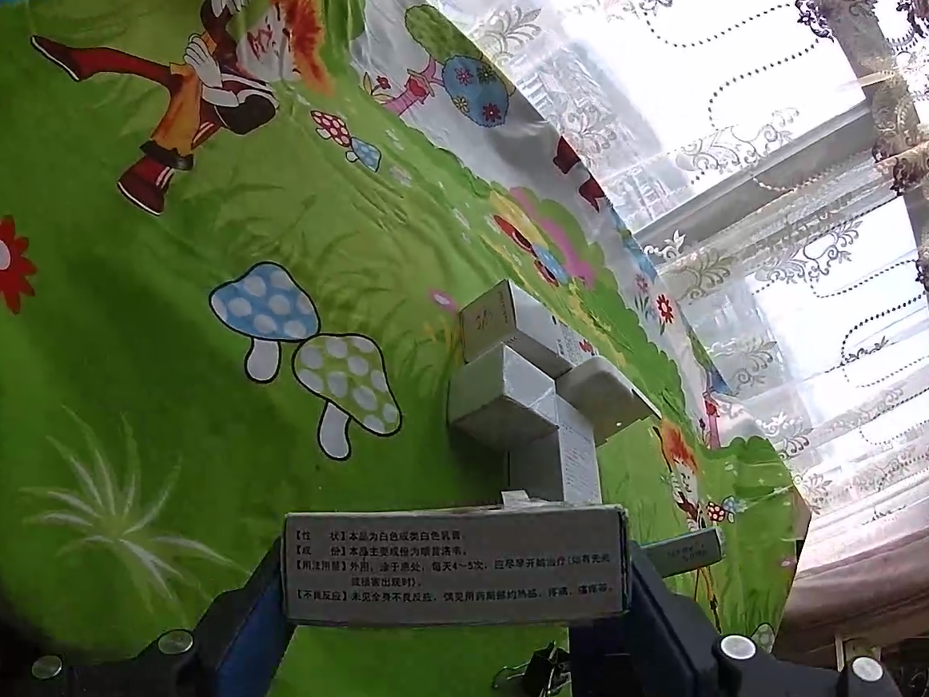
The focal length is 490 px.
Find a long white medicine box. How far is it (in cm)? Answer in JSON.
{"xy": [455, 564], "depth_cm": 9.5}
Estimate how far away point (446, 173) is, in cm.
39.8
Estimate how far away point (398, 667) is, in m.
0.173
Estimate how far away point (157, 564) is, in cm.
12.6
